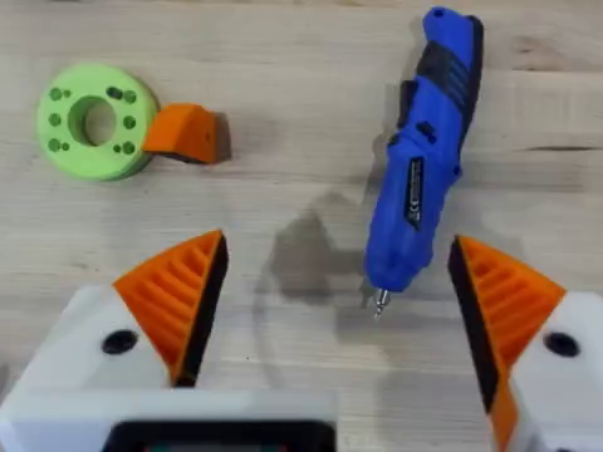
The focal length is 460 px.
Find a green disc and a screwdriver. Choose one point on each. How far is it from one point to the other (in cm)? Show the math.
Green disc: pixel (88, 86), depth ≈ 34.4 cm
Screwdriver: pixel (440, 94), depth ≈ 31.7 cm
Offset in the image plane ≈ 25.7 cm
Depth offset = 34.4 - 31.7 = 2.7 cm
Straight-line distance = √(offset in the image plane² + depth offset²) = √(25.7² + 2.7²) = 25.8 cm
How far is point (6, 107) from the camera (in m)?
0.368
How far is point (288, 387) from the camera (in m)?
0.366
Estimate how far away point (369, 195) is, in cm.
35.9
